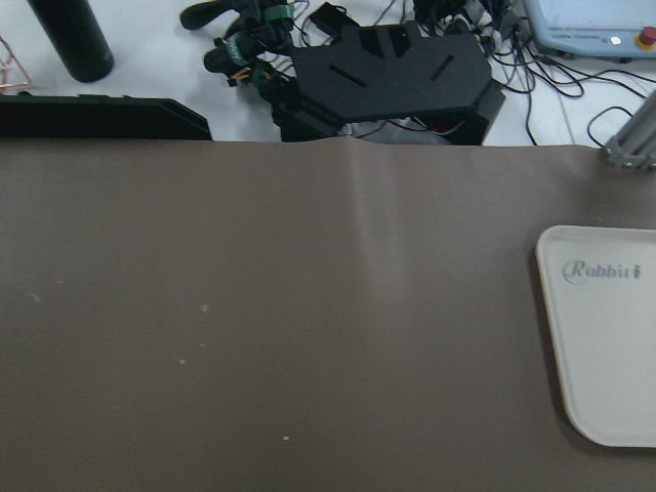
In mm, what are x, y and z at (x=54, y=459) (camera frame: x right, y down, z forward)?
(-235, 182, 408)

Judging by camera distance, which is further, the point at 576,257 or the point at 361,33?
the point at 361,33

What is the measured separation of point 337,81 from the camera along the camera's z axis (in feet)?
1.874

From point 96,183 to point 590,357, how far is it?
21.58 inches

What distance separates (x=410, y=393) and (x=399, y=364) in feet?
0.092

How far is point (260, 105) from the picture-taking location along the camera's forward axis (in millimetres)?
707

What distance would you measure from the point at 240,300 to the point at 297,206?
123 mm

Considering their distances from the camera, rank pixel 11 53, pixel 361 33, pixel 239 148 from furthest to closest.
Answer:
1. pixel 11 53
2. pixel 361 33
3. pixel 239 148

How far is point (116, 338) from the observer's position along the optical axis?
1.493 ft

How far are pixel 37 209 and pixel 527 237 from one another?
0.532 meters

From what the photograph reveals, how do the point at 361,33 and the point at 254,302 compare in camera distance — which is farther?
the point at 361,33

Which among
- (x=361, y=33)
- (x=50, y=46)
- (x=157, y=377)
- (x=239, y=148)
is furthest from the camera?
(x=50, y=46)

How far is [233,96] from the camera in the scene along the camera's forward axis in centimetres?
71.1

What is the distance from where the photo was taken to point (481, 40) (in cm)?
73.4

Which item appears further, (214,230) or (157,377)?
(214,230)

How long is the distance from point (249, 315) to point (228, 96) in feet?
1.261

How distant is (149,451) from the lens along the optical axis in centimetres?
41.5

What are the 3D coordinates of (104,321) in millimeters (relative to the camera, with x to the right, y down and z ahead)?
(-217, 70, 462)

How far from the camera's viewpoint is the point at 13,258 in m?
0.484

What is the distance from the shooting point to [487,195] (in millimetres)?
547

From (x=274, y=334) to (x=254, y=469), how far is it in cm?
12.0

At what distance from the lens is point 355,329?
0.471 m

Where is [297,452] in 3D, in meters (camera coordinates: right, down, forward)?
(-0.027, 0.180, 0.420)
